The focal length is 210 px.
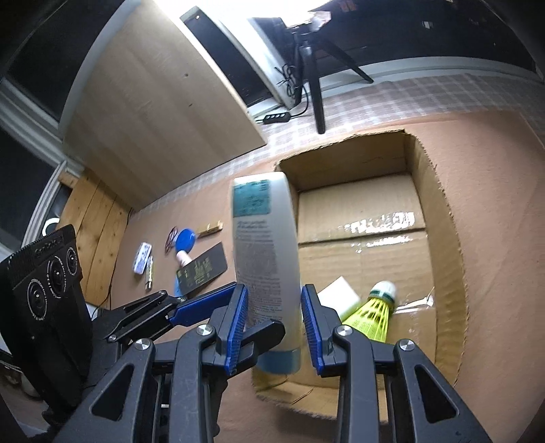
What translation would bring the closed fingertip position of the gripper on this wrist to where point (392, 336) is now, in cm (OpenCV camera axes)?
(11.1, 5.8, 3.1)

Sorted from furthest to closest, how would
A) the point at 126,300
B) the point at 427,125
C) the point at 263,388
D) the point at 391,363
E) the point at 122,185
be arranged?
the point at 122,185 → the point at 126,300 → the point at 427,125 → the point at 263,388 → the point at 391,363

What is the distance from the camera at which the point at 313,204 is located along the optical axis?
26.7cm

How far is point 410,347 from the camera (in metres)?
0.061

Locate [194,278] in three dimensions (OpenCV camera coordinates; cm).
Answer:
(-12.6, 6.7, 31.5)

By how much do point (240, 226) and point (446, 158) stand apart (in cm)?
27.5

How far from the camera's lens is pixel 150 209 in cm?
57.6

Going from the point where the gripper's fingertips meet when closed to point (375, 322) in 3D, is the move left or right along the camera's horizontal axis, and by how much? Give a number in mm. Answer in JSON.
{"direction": "right", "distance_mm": 82}

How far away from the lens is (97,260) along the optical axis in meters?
0.543

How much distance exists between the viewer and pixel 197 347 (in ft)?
0.220

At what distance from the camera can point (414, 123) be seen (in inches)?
9.25

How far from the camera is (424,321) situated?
0.148m

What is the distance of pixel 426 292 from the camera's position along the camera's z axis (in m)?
0.159

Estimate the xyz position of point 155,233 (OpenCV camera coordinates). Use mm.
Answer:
(-309, -7, 489)

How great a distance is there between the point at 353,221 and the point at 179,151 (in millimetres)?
402

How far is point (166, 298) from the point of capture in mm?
144

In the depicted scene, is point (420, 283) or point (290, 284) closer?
point (290, 284)

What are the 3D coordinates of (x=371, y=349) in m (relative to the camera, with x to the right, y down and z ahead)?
(0.036, 0.042, 0.063)

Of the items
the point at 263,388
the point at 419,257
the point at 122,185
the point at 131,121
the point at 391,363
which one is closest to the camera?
the point at 391,363

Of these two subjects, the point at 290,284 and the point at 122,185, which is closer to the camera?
the point at 290,284

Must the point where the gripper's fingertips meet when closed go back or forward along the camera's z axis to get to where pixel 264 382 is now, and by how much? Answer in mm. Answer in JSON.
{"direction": "forward", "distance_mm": 31}

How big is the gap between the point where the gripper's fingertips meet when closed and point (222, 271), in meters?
0.196

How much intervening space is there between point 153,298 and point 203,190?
333 millimetres

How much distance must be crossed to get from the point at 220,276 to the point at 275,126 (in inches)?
12.57

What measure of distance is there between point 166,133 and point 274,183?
411mm

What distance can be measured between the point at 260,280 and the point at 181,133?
407 millimetres

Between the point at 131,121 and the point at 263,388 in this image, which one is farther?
the point at 131,121
